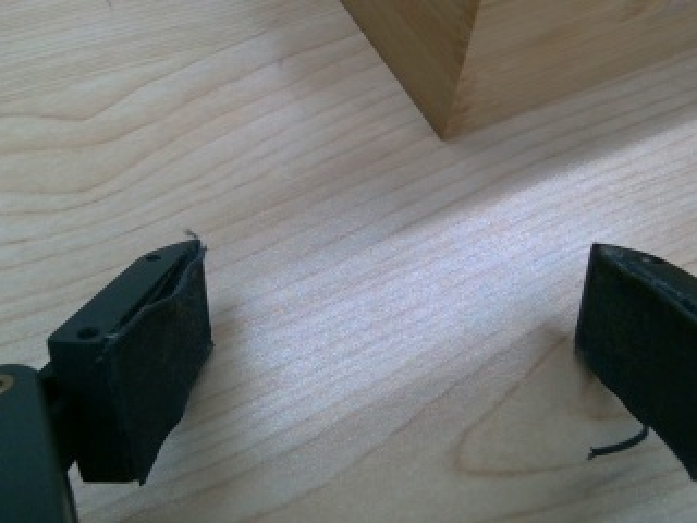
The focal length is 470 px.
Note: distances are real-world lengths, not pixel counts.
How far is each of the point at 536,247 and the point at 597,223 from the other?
0.017 metres

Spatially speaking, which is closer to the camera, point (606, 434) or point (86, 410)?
point (86, 410)

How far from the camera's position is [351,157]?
0.404ft

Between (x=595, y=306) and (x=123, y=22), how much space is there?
15.5cm

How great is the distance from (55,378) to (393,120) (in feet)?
0.327

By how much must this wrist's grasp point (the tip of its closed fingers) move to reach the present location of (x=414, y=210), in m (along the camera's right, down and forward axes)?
(0.007, -0.020, 0.003)

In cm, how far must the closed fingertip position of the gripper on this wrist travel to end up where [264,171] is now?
4.4

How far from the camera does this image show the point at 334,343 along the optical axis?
10.2 centimetres

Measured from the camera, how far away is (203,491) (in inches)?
3.51

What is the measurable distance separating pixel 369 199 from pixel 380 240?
12 millimetres

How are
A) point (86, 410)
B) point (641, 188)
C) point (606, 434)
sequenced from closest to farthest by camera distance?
1. point (86, 410)
2. point (606, 434)
3. point (641, 188)

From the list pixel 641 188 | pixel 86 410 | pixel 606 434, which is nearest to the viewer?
pixel 86 410

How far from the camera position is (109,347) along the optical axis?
59 mm

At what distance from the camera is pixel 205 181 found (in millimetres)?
120

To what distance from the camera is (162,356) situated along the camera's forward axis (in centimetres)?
7.2

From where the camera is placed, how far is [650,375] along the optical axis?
0.073m

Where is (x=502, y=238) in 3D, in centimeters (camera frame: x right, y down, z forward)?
(3.7, -0.6, 11.3)

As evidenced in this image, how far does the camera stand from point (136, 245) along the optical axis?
112mm

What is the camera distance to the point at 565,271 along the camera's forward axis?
0.359ft

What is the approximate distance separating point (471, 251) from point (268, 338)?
51 millimetres

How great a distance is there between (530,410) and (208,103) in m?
0.112

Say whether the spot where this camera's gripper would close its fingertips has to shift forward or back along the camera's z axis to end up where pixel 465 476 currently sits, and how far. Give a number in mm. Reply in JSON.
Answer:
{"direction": "back", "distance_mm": 23}

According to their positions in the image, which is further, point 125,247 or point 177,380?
point 125,247

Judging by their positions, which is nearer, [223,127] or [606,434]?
[606,434]

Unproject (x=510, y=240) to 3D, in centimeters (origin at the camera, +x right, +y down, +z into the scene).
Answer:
(3.9, -0.5, 11.3)

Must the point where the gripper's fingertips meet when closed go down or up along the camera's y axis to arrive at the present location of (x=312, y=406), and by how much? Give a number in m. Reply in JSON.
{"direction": "down", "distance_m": 0.022}

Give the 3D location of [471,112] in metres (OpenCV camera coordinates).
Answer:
(0.031, -0.038, 0.120)
